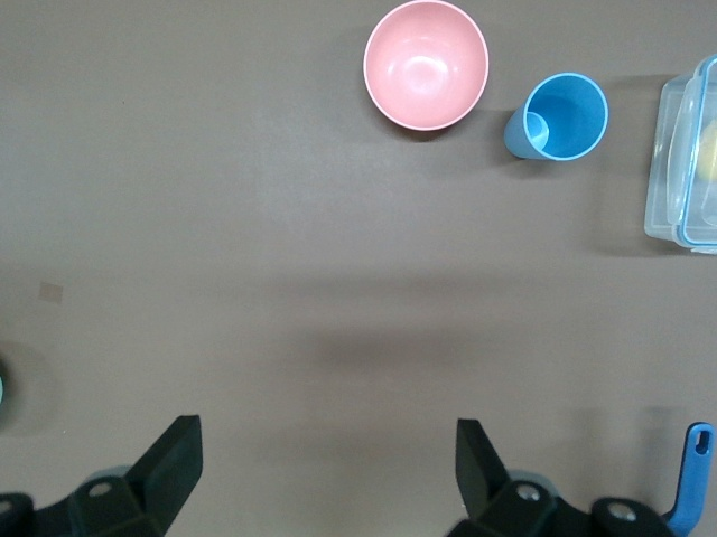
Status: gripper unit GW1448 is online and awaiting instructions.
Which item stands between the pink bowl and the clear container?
The blue cup
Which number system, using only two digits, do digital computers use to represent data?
Binary
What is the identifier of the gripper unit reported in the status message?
GW1448
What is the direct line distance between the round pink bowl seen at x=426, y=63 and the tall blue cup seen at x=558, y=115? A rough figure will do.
roughly 0.16 metres
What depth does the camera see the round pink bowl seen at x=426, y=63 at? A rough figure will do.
roughly 0.50 metres
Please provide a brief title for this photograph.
Tableware Before a Robot Gripper
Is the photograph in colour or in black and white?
In colour
